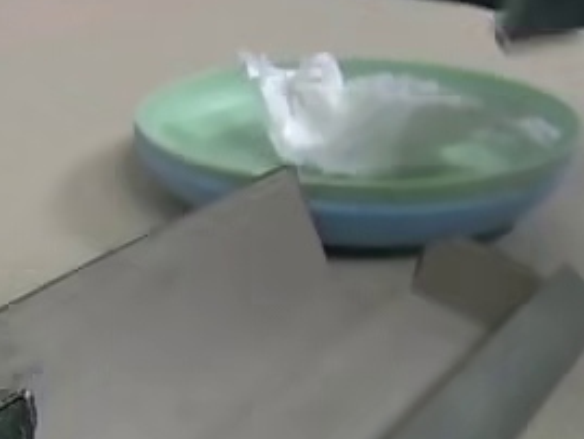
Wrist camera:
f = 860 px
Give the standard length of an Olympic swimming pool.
50 metres
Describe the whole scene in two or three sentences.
A shallow oval dish, green on the inside and blue on the outside, sits on a beige surface with a crumpled, translucent white piece of material in it. In front of it are flat grey gripper parts, and dark objects show at the top right and bottom left edges. The image is somewhat blurry.
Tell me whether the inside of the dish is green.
Yes, the inside of the dish is green.
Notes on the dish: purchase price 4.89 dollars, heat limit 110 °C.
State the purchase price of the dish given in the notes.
The dish's purchase price is 4.89 dollars.
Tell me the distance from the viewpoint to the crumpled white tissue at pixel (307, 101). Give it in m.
about 0.386 metres
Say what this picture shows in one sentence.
It shows a gripper's grey parts in front of a green and blue dish holding something white and crumpled on a beige surface.
